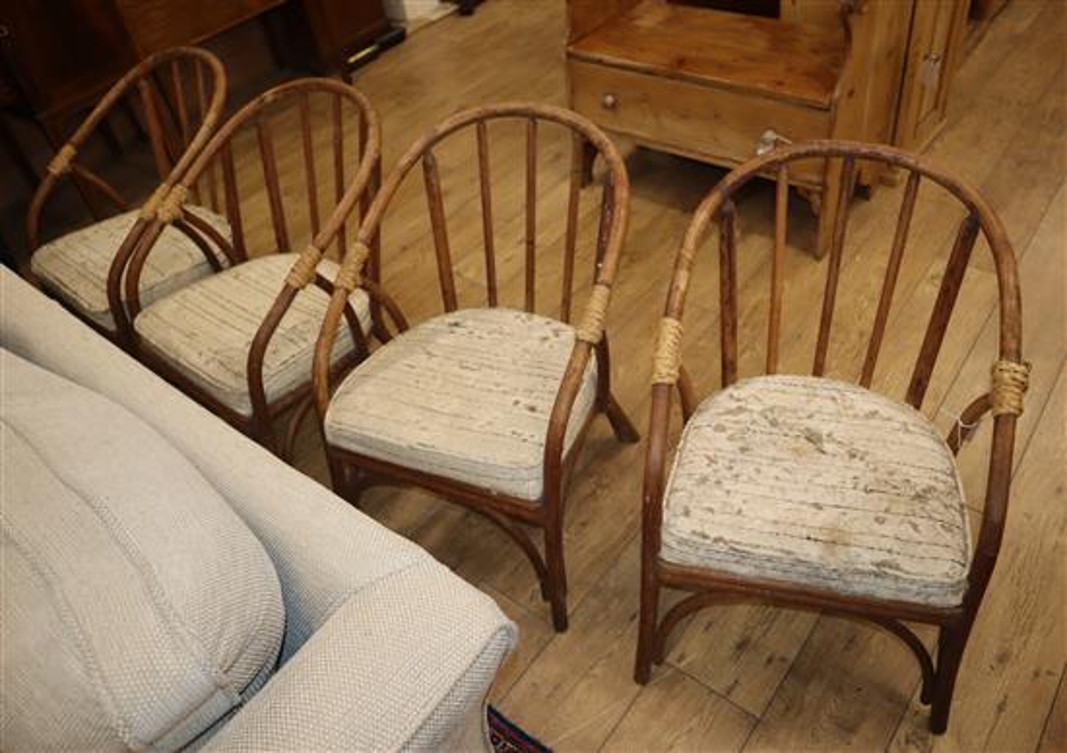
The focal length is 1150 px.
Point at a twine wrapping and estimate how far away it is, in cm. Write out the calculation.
Location: (668, 352)
Endpoints: (664, 383), (672, 317)
Span in the image = sqrt((672 - 664)^2 + (383 - 317)^2) = 66 px
Physical span ≈ 9.7 cm
Depth = focal length * physical span / span in the image = 1150 * 9.7 / 66 = 169.0 cm
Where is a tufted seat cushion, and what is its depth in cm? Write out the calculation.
Location: (819, 493)
Endpoints: (676, 458), (967, 528)
Span in the image = sqrt((967 - 676)^2 + (528 - 458)^2) = 299 px
Physical span ≈ 44.4 cm
Depth = focal length * physical span / span in the image = 1150 * 44.4 / 299 = 170.8 cm
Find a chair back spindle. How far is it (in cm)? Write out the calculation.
Location: (835, 266)
Endpoints: (817, 375), (850, 156)
Span in the image = sqrt((850 - 817)^2 + (375 - 156)^2) = 221 px
Physical span ≈ 35.8 cm
Depth = focal length * physical span / span in the image = 1150 * 35.8 / 221 = 186.3 cm
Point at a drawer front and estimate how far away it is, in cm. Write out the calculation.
Location: (691, 115)
Endpoints: (571, 90), (827, 136)
Span in the image = sqrt((827 - 571)^2 + (136 - 90)^2) = 260 px
Physical span ≈ 64.9 cm
Depth = focal length * physical span / span in the image = 1150 * 64.9 / 260 = 287.1 cm
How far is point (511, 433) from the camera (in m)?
1.845
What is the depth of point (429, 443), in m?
1.861
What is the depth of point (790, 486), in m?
1.713
